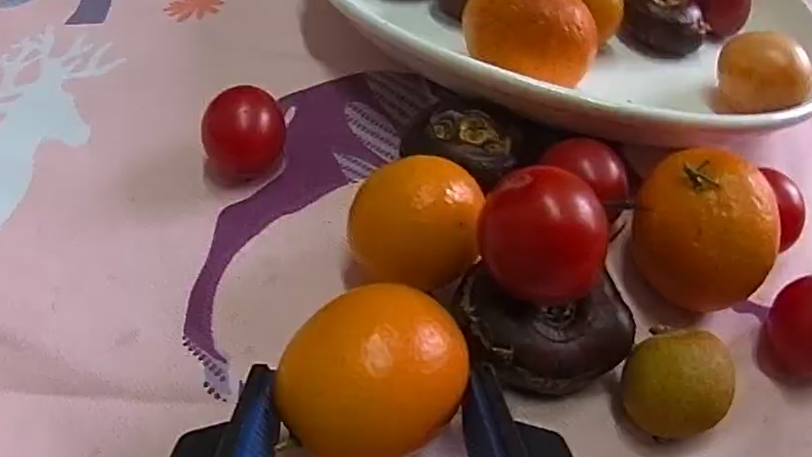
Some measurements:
> If the robot picked up the small orange fruit seen at (369, 382), which horizontal direction would it need to carry it to reach the small red tomato seen at (242, 119)?
left
> vertically in the picture, does the small red tomato seen at (242, 119) go down or up to reach the small orange fruit seen at (369, 382)?
down
> Is the small red tomato seen at (242, 119) too wide for the robot's fingers, which open to 5.4 cm?
No
> to bring the small orange fruit seen at (369, 382) to the small red tomato seen at (242, 119), closer to camera or farther from camera?
farther
> Is the small orange fruit seen at (369, 382) under 7 cm across?
Yes
